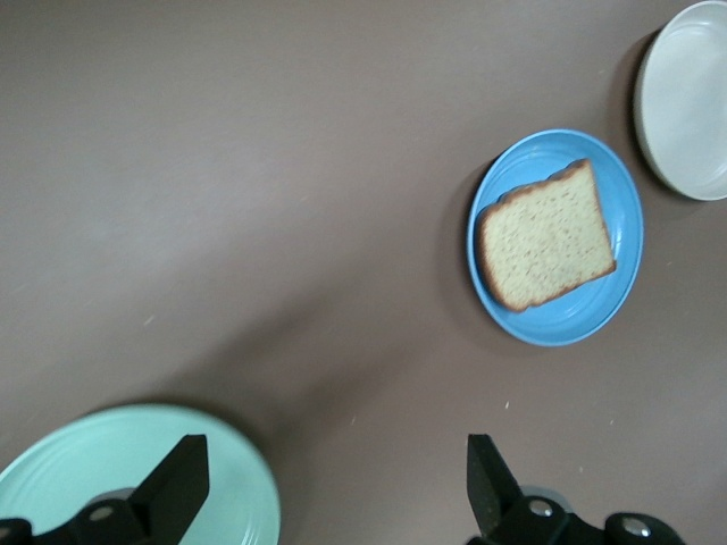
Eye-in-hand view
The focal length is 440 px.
### Where along the depth axis is pixel column 25, row 277, counting from the camera in inches? No need to be exact. Answer in JSON.
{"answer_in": 12}

### How far off is pixel column 67, row 441 from pixel column 239, row 516 in inches? No need to be exact. Answer in JSON.
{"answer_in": 5}

### Distance from pixel column 56, row 166 to pixel column 25, row 277 in inches? No need to be exact. Answer in JSON.
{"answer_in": 3}

